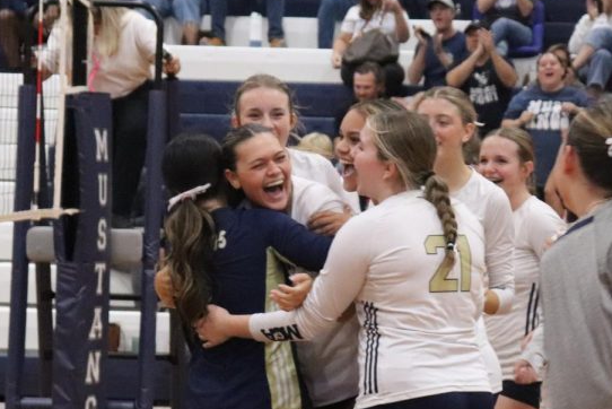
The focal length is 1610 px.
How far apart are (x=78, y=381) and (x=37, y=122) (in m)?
1.29

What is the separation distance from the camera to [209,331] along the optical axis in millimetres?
4523

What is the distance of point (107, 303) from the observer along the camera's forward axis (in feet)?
26.0

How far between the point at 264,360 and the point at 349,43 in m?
9.17

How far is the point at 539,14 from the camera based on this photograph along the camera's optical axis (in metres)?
14.1

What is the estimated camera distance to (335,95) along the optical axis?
13613 mm

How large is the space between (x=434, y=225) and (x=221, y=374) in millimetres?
771

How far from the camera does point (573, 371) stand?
327 centimetres

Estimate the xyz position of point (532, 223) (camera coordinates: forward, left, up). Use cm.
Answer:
(564, -80, -7)

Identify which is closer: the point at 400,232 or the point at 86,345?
the point at 400,232

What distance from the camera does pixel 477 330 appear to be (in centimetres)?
457

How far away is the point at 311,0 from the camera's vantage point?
50.3ft

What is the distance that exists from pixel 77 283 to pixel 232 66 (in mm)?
6731

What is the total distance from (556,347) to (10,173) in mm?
9421

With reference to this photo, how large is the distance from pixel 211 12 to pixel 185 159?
10633 millimetres

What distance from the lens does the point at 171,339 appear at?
871cm

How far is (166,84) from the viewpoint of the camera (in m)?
8.65

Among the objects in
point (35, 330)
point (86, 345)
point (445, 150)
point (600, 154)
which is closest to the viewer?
point (600, 154)

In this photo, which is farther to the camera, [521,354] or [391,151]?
[521,354]

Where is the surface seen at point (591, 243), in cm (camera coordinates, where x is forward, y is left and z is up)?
(337, -60, -8)

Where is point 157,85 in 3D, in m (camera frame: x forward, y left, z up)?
(8.07, 0.74, 0.59)

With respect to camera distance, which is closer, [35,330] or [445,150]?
[445,150]

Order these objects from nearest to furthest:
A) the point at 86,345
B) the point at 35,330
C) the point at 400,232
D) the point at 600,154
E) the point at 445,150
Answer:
the point at 600,154 < the point at 400,232 < the point at 445,150 < the point at 86,345 < the point at 35,330
